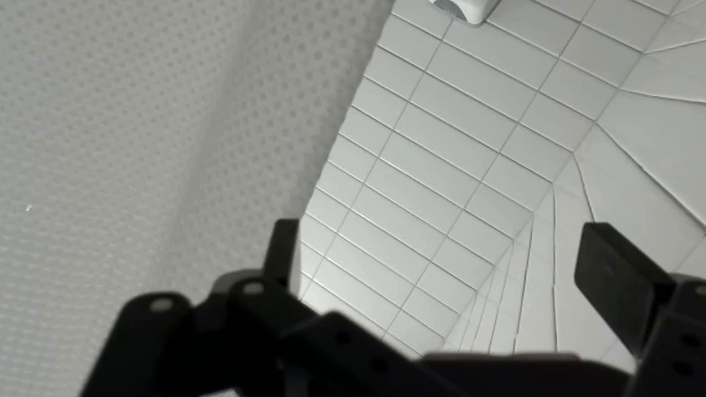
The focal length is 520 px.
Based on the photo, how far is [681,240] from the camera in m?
0.328

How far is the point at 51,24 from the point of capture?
0.958 ft

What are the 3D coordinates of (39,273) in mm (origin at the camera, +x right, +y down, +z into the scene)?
(-213, 51, 350)

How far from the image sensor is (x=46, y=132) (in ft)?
1.031

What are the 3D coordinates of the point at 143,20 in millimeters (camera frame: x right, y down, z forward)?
(-124, -105, 302)

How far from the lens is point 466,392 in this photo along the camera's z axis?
0.091 meters

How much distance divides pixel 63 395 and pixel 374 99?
0.902 m

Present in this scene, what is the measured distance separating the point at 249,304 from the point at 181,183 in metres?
0.249

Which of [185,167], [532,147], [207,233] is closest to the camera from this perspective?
[207,233]

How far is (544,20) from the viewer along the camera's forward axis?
1.011 meters

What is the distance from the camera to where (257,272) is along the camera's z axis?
12.4cm

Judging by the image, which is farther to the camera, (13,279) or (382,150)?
(382,150)

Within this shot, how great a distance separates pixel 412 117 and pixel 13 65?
0.913 metres

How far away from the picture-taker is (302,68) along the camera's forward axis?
23.0cm

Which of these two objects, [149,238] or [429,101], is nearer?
[149,238]

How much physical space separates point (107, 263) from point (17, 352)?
96 mm

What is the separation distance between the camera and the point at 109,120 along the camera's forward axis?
1.048 ft

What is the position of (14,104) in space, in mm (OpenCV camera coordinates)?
(-202, -56, 304)

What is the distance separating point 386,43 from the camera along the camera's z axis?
1.137 meters

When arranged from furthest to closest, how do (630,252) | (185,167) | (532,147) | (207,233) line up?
(532,147) → (185,167) → (207,233) → (630,252)

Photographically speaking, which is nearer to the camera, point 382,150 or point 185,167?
point 185,167

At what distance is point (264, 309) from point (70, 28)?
0.873ft

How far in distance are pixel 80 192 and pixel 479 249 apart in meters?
0.922
